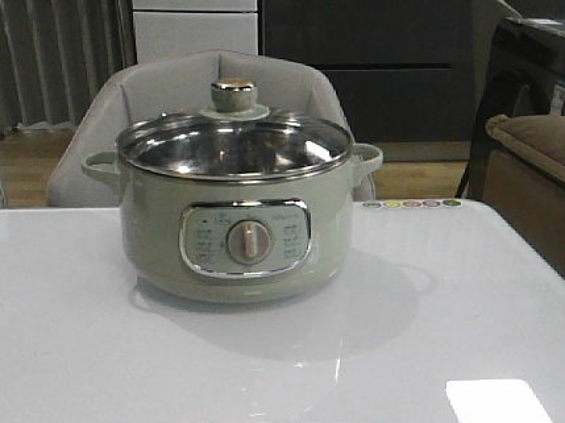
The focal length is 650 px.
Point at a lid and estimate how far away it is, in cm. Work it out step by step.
Position in the image: (185, 137)
Opposite edges: (131, 126), (349, 135)
Span in pixels = sqrt((349 - 131)**2 + (135 - 126)**2) = 218 px
True span ~ 23.0 cm
Depth = focal length * true span / span in pixels = 650 * 23.0 / 218 = 68.6 cm
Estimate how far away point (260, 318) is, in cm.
63.6
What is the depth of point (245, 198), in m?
0.572
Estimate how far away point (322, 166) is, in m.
0.595
